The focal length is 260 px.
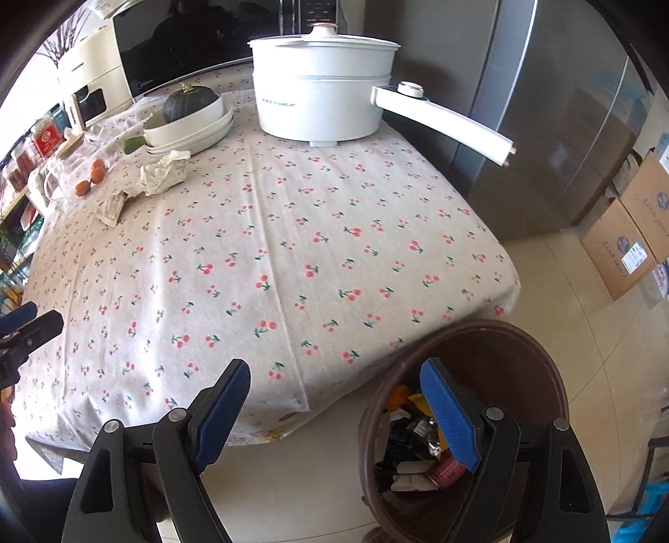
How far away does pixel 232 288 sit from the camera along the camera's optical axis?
218 mm

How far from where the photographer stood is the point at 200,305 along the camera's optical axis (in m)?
0.207

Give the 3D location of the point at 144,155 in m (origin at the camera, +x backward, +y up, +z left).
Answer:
(-0.363, 0.288, 0.399)

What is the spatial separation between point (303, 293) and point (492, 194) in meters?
0.448

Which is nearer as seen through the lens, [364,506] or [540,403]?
[540,403]

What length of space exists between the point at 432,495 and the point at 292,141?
617 mm

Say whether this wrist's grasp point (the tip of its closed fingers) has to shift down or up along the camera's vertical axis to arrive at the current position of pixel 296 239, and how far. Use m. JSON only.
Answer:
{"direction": "up", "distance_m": 0.090}

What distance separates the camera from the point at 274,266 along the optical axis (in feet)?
0.757

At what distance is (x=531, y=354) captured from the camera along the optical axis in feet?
0.776

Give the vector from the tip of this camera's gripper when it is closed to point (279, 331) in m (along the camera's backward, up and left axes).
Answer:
(-0.071, 0.007, 0.047)

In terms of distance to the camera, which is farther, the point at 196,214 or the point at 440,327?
the point at 196,214

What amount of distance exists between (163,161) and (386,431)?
539 millimetres

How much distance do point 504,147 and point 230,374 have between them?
0.352 m

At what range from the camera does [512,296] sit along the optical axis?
0.252 m

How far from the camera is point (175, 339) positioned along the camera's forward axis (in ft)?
0.622

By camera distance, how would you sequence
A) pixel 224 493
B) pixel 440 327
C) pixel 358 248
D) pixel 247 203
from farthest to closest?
pixel 224 493, pixel 247 203, pixel 358 248, pixel 440 327

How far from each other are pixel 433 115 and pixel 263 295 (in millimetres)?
303

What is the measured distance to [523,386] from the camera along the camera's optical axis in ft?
0.846

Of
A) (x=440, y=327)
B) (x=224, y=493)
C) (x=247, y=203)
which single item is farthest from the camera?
(x=224, y=493)

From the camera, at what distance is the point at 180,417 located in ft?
0.220

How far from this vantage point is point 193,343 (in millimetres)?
189

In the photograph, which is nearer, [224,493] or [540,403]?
[540,403]

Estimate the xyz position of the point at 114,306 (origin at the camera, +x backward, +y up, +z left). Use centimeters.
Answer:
(-21.1, -1.4, 25.0)

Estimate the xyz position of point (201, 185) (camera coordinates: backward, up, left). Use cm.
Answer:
(-29.6, 14.9, 18.5)

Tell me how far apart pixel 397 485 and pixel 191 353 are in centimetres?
36.8

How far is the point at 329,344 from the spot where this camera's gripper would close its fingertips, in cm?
6.8

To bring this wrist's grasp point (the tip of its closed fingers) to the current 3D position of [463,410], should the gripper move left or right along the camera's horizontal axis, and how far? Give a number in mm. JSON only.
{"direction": "right", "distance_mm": 42}
